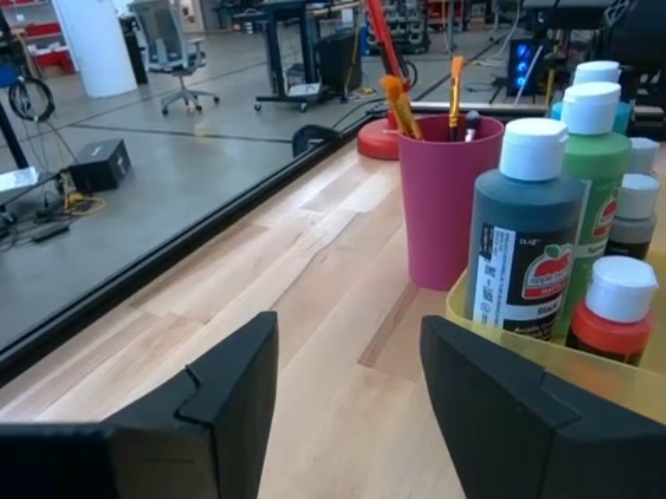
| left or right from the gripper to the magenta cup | Right |
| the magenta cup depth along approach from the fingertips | 222 millimeters |
